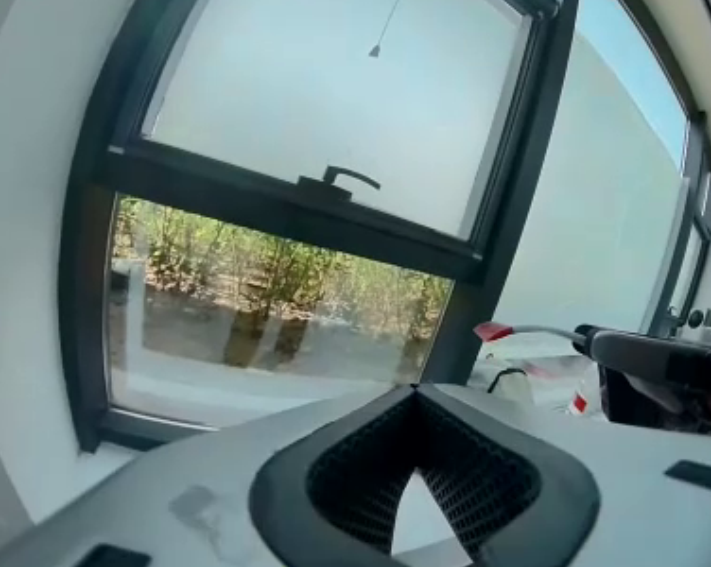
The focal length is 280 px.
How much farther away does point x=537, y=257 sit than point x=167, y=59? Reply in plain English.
That's about 43 cm.
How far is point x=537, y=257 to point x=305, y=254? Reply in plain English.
My estimate is 74 cm.
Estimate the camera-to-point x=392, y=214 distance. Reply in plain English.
62 cm or so.
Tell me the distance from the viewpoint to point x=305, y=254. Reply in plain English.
The depth is 67 cm.
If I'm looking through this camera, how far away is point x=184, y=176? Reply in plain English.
Its depth is about 48 cm.
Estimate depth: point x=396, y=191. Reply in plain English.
Somewhere near 66 cm.
